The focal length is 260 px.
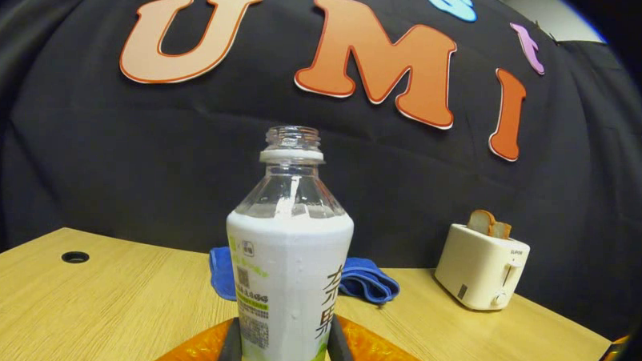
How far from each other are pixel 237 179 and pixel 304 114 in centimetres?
17.6

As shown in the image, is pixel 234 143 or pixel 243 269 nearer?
pixel 243 269

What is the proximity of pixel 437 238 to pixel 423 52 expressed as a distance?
1.588 ft

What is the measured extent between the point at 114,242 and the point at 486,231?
0.758m

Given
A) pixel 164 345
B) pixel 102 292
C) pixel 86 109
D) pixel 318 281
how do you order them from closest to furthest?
pixel 318 281, pixel 164 345, pixel 102 292, pixel 86 109

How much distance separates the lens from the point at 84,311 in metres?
0.151

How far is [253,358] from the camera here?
0.309 ft

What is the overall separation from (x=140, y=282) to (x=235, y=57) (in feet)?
1.477

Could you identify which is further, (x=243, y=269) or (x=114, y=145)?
(x=114, y=145)

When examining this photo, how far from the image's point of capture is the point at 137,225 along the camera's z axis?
399 millimetres

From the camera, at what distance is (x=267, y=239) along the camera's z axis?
84 mm

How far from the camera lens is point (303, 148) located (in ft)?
0.347

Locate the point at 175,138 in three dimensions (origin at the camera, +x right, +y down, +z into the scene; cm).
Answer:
(-24.9, -9.2, 39.1)

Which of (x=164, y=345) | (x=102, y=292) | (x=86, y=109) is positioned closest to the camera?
(x=164, y=345)

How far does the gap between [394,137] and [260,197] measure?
0.433 m

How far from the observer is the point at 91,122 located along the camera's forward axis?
336 millimetres

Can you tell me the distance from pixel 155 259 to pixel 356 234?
392 mm

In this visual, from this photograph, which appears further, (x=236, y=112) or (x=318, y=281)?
(x=236, y=112)

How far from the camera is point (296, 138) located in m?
0.107

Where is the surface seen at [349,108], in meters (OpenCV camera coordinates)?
(0.055, -0.150, 0.453)

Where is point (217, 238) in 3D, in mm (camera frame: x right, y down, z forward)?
(-195, 124, 442)

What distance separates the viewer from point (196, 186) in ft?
1.366

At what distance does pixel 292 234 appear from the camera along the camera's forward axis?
0.084 meters
